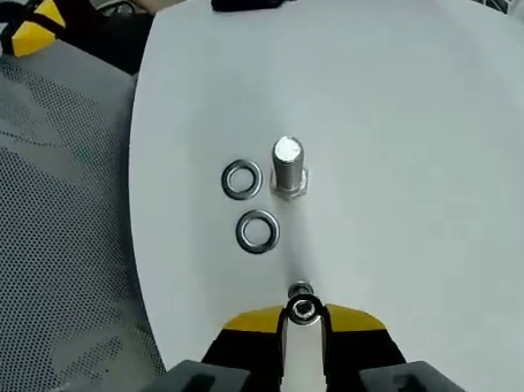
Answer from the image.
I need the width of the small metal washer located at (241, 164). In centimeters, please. Roughly 3.6 centimeters
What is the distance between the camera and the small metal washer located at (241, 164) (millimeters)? Roughly 210 millimeters
